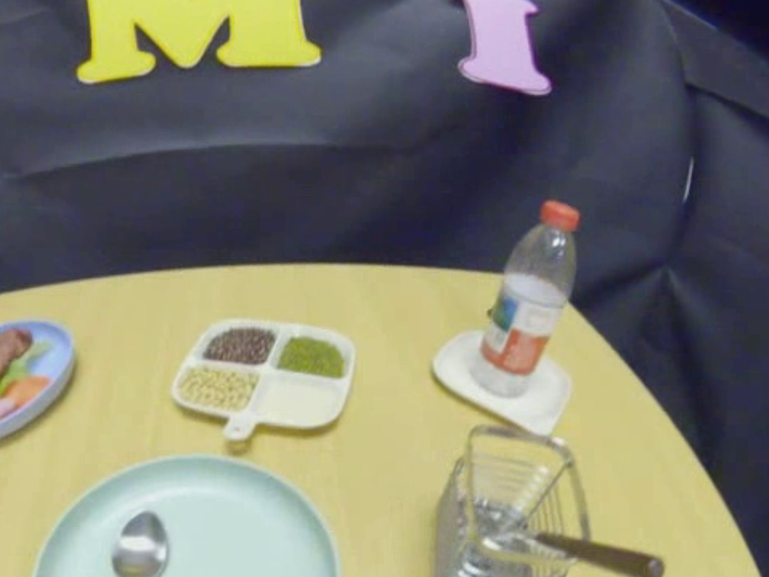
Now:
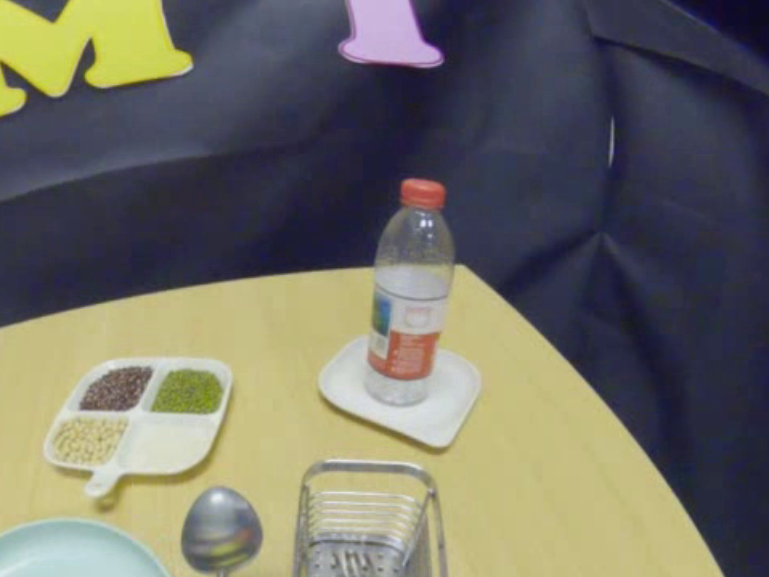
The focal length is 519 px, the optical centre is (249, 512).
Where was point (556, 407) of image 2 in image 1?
[627, 414]
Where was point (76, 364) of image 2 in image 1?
[191, 319]
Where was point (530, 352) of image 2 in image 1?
[604, 365]
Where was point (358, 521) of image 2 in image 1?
[501, 484]
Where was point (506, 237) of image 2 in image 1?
[580, 259]
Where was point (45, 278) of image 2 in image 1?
[150, 238]
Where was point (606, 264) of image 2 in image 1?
[666, 296]
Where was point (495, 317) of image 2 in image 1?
[578, 331]
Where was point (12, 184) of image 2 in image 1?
[134, 142]
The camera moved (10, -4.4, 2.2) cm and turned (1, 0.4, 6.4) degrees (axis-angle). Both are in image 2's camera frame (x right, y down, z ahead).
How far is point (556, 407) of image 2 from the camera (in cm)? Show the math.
In image 1: (627, 414)
Lens distortion: too large to triangulate
Depth by eye: about 43.2 cm
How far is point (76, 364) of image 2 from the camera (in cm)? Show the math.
In image 1: (191, 319)
Lens distortion: too large to triangulate
Depth by eye: about 55.9 cm
